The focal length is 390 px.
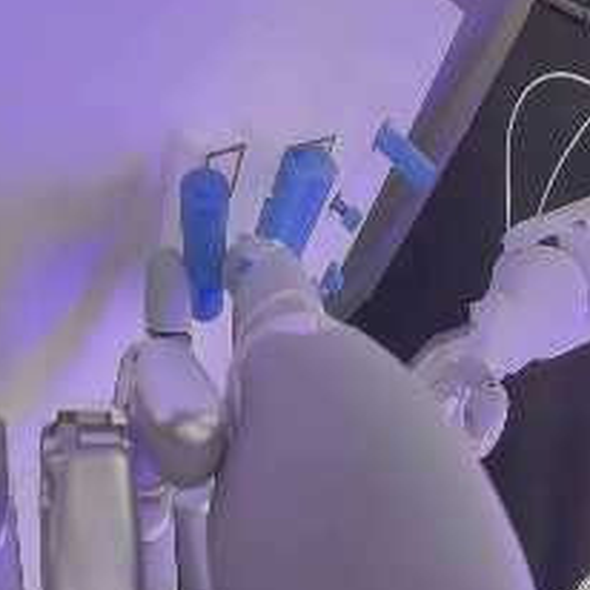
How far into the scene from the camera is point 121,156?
0.108 meters

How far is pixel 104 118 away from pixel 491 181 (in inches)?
31.05

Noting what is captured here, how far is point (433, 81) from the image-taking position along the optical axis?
336 millimetres

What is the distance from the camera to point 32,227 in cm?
9.2

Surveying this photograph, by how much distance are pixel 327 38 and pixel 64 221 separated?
0.415ft

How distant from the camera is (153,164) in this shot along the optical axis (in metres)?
0.121

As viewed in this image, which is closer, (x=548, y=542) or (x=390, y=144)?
(x=390, y=144)

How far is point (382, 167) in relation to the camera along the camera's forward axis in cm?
33.5

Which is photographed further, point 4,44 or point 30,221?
point 30,221

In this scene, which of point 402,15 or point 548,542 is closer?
point 402,15

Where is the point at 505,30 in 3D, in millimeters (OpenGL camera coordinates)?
(306, 312, -486)

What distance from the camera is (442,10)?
252 mm

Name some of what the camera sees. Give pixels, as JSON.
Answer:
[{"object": "short blue cylinder", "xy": [204, 242]}]

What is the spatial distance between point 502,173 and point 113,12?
31.36 inches

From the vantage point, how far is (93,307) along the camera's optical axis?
0.132 metres

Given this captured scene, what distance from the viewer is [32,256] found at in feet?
0.317

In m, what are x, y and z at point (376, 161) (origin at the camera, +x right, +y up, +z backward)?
(0.067, 0.087, -0.311)
